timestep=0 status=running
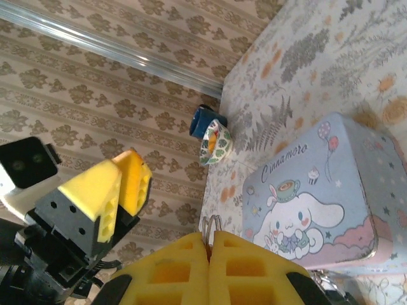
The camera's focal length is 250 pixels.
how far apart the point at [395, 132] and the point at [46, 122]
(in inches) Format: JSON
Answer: {"result_in": 31.1}
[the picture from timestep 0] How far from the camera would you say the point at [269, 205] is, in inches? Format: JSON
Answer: {"result_in": 11.1}
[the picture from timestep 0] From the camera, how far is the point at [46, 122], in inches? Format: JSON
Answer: {"result_in": 27.6}
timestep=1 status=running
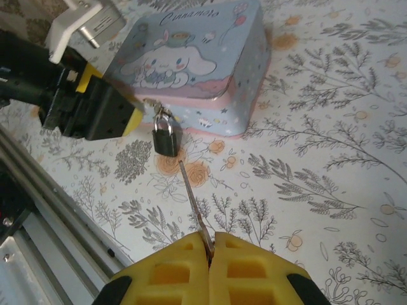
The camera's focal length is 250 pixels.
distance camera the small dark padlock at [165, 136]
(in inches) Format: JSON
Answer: {"result_in": 11.1}
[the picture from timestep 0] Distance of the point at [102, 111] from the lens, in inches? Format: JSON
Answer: {"result_in": 30.3}
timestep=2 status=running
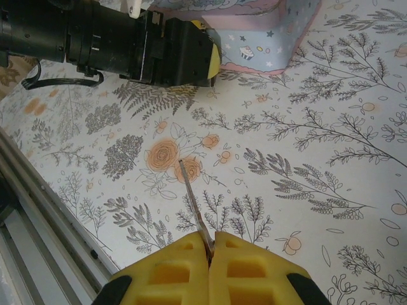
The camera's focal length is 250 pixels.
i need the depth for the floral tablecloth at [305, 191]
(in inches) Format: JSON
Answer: {"result_in": 7.8}
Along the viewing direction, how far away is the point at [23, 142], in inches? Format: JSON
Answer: {"result_in": 16.4}
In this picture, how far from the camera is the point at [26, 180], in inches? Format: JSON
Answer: {"result_in": 14.2}
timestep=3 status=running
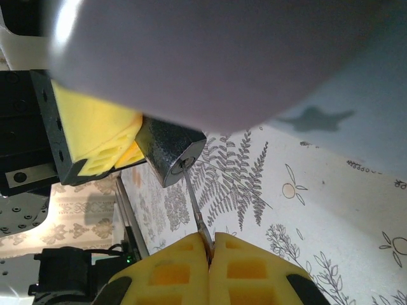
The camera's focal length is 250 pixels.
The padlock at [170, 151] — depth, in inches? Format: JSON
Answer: {"result_in": 3.6}
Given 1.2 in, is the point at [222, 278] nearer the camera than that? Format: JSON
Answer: {"result": false}
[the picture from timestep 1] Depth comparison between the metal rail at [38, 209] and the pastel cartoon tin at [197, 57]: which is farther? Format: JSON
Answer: {"result": "metal rail"}
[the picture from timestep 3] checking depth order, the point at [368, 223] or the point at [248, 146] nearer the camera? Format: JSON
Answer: {"result": "point at [368, 223]"}
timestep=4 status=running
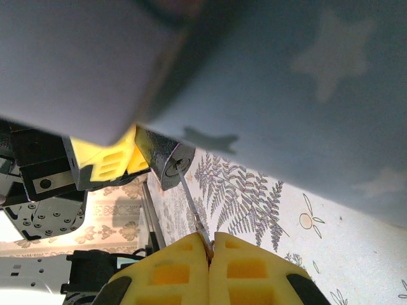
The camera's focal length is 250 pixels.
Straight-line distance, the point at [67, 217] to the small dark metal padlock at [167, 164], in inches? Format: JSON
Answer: {"result_in": 8.0}
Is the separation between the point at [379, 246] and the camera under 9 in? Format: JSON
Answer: {"result": true}
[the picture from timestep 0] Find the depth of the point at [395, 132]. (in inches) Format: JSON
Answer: {"result_in": 9.6}
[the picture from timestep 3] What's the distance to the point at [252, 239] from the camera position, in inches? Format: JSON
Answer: {"result_in": 6.0}
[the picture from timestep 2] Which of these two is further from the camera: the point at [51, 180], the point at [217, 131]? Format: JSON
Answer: {"result": "point at [51, 180]"}
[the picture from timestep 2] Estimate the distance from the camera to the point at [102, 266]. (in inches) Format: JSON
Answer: {"result_in": 9.4}
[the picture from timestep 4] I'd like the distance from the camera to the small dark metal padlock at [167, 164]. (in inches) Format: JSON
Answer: {"result_in": 3.6}
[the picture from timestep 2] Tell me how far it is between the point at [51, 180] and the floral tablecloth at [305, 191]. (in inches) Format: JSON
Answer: {"result_in": 12.6}
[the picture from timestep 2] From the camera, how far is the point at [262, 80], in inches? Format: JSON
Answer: {"result_in": 10.8}
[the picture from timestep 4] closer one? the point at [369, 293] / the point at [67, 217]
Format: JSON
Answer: {"result": "point at [369, 293]"}
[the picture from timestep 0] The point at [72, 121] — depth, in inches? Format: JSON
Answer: {"result_in": 28.6}
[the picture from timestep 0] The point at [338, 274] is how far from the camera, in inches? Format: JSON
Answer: {"result_in": 9.3}
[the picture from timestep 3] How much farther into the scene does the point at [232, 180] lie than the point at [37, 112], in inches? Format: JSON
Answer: {"result_in": 1.6}
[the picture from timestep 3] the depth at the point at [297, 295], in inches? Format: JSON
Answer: {"result_in": 2.2}
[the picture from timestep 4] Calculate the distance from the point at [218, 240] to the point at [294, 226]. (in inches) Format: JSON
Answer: {"result_in": 2.7}
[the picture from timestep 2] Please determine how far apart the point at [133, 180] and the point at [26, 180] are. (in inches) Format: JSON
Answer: {"result_in": 8.0}
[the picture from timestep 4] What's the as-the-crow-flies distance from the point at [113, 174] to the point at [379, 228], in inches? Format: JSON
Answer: {"result_in": 4.9}
